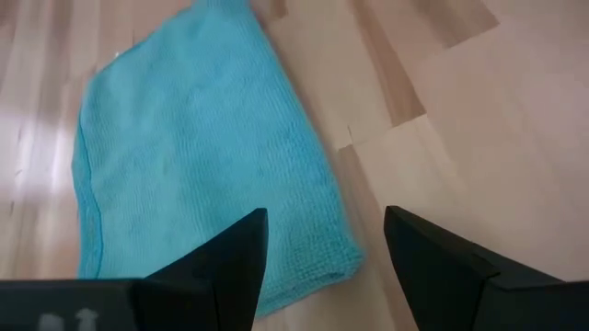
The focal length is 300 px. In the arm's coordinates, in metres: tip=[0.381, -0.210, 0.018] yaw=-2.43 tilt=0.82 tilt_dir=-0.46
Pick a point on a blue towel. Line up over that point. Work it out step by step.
Blue towel: at (199, 151)
Going straight down, the gripper lands at: (339, 230)
Error right in the image ≈ -0.080 m
Error up in the image ≈ 0.052 m
Image right, in the arm's axes = (cos(yaw), sin(yaw)) = (cos(-2.43), sin(-2.43)) = (-0.757, -0.653)
Image up, in the arm's axes = (-sin(yaw), cos(yaw)) = (0.653, -0.757)
Move = error right × image right + error up × image up = -0.080 × (-0.757, -0.653) + 0.052 × (0.653, -0.757) = (0.095, 0.013) m
New position = tip + move = (0.381, -0.210) + (0.095, 0.013) = (0.476, -0.197) m
Length of the move = √(0.095² + 0.013²) = 0.096 m
Lined up to begin with (within 0.02 m)? 0.096 ≥ 0.02, so no
